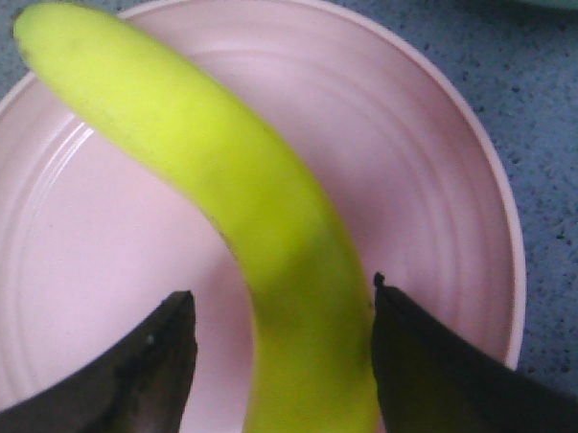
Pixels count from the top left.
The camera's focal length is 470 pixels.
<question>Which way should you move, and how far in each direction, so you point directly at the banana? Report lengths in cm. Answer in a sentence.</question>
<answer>Lining the jaws up with the banana requires a translation of 4.1 cm to the left and 5.6 cm up.</answer>
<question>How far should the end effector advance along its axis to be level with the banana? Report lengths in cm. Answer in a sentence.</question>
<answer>Depth-wise, along the approach, the banana lies in front of the fingers by 4.6 cm.</answer>
